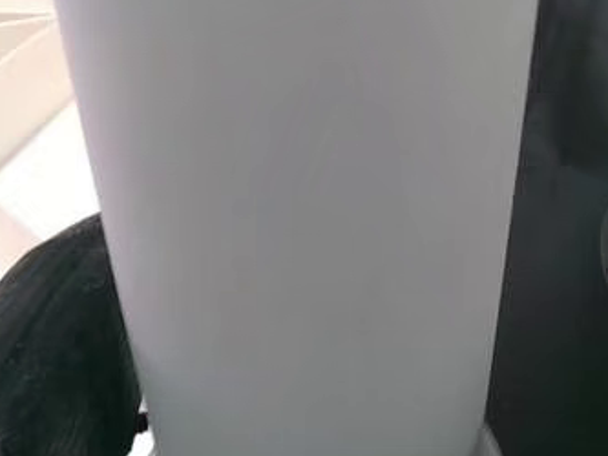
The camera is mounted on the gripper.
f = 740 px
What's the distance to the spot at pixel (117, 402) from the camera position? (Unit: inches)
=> 3.0
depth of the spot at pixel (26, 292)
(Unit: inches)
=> 2.8
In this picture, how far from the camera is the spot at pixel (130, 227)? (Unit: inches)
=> 2.4
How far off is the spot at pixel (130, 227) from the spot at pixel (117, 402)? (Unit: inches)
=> 0.9
